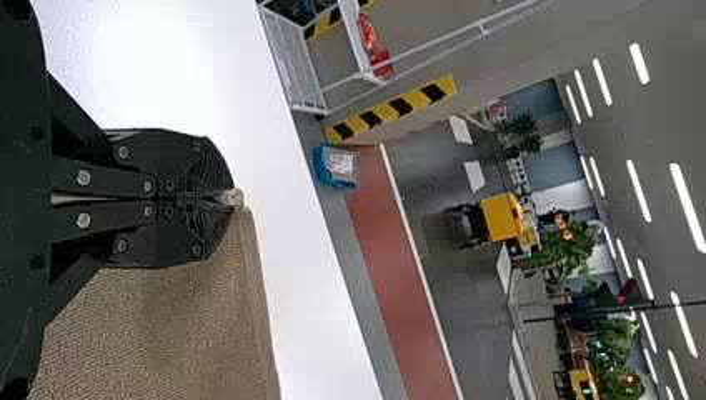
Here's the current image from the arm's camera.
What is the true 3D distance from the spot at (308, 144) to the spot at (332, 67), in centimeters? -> Approximately 48.8cm.
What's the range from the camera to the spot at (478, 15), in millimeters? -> 1724mm.
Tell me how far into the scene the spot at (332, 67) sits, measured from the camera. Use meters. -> It's 2.095m away.
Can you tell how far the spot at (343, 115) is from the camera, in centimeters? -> Depth: 208.9cm.
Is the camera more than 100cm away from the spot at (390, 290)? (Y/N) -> Y
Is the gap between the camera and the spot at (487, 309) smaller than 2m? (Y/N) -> N
